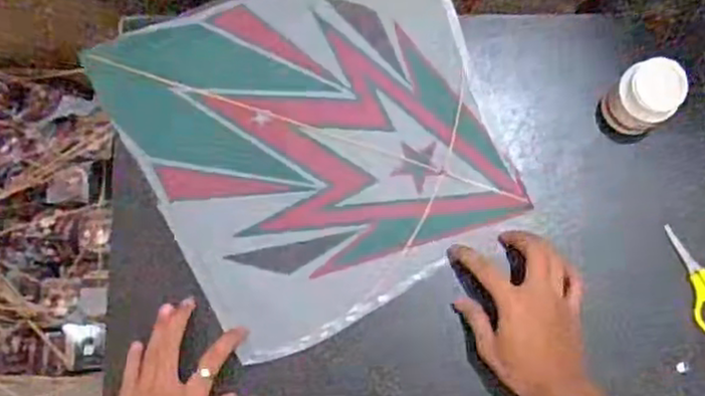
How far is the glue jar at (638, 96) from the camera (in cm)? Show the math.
Edge pixels: (676, 61), (614, 132)
Real size ≈ 9.1 cm
Size in pixels = √((676 - 614)² + (132 - 61)²) = 94 px
Focal length ≈ 710 px
Distance from the camera = focal length · real size / size in pixels = 710 · 9.1 / 94 = 68.7 cm
